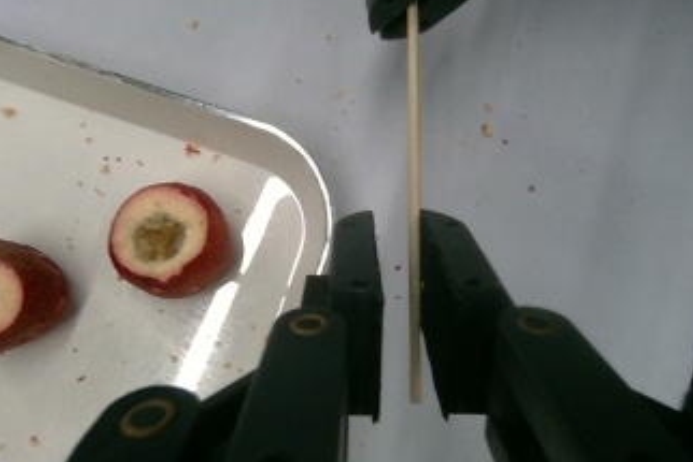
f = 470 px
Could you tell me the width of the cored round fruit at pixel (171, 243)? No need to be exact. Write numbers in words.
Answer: three centimetres
